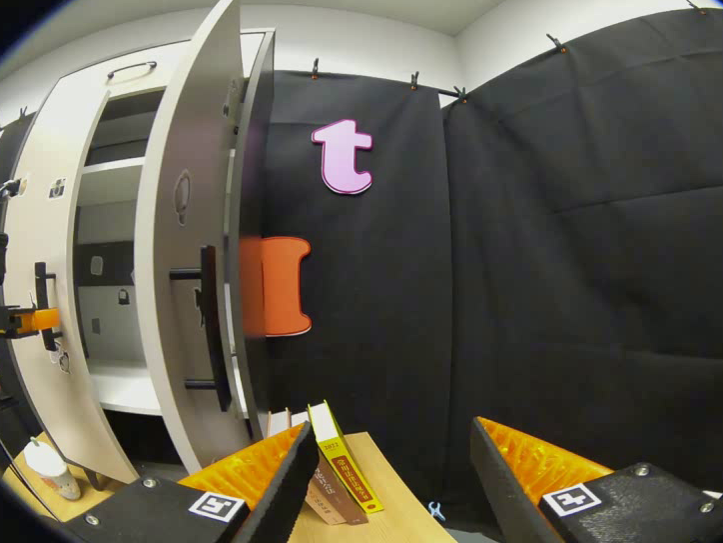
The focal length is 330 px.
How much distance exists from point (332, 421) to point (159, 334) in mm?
451

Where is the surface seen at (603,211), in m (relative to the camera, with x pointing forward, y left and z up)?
(0.614, -0.595, 0.175)

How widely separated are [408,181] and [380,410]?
0.91 m

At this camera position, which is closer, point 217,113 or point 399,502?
point 217,113

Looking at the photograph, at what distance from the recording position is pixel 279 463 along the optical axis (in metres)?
0.10

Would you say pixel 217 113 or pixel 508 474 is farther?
pixel 217 113

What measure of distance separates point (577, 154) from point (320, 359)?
1.01 metres

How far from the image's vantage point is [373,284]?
1.01 metres

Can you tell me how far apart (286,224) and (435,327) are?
638mm

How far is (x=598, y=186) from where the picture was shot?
24.44 inches

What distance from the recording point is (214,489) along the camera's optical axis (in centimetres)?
7.6

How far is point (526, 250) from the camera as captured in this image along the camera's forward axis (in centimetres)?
86.0

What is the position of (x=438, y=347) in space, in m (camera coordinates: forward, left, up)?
(1.088, -0.274, -0.308)

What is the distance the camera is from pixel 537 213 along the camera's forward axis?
2.691 ft

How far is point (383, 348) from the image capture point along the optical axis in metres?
1.02

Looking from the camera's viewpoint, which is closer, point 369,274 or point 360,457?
point 360,457

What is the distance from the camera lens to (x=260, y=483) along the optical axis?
0.09 metres

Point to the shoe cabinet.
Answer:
(78,241)
